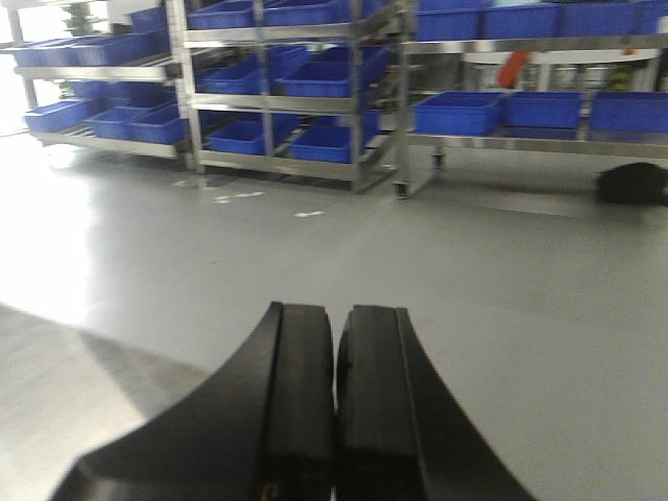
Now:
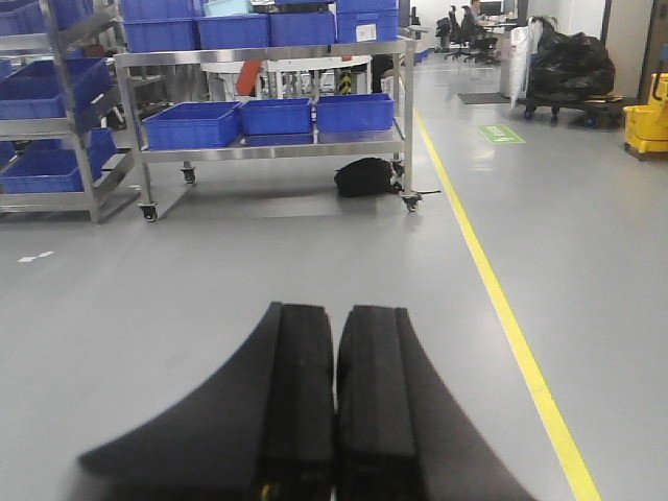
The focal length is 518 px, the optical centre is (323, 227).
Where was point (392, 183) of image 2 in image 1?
[665, 194]
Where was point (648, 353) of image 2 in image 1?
out of view
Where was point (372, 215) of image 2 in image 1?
[634, 225]
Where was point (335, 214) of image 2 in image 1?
[590, 218]
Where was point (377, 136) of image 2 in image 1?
[658, 139]
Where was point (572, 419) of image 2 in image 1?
out of view
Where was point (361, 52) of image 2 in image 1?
[653, 45]
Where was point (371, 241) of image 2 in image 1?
[631, 252]
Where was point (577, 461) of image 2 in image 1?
out of view
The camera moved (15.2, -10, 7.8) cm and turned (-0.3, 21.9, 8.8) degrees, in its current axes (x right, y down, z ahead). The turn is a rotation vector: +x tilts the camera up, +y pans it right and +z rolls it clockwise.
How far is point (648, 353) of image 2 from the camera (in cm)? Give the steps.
Match in image 1: out of view, so can't triangulate
Depth by eye ≈ 159.0 cm
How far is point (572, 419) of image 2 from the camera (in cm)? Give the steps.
Match in image 1: out of view, so can't triangulate
Depth by eye ≈ 136.2 cm
